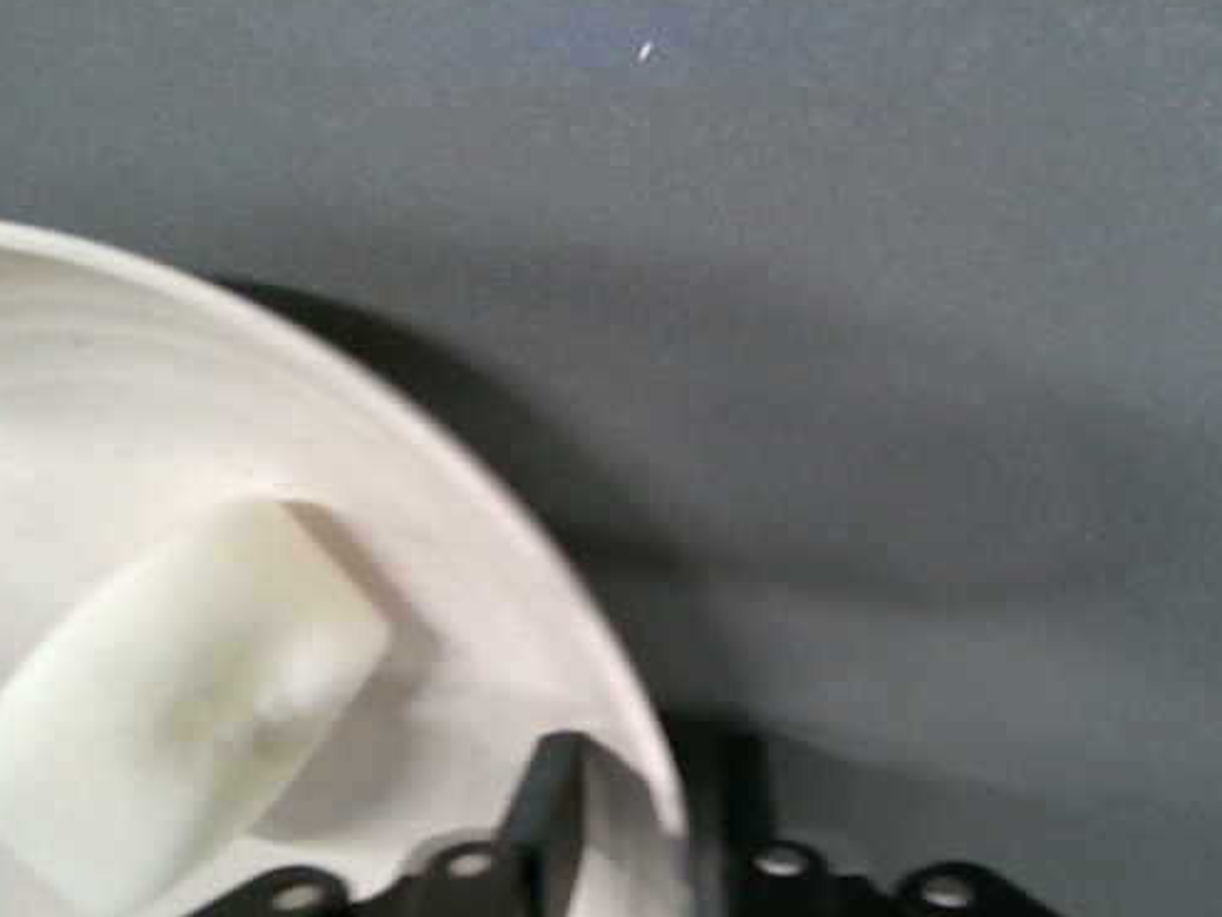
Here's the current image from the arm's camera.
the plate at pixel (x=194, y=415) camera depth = 6 in
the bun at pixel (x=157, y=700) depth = 5 in
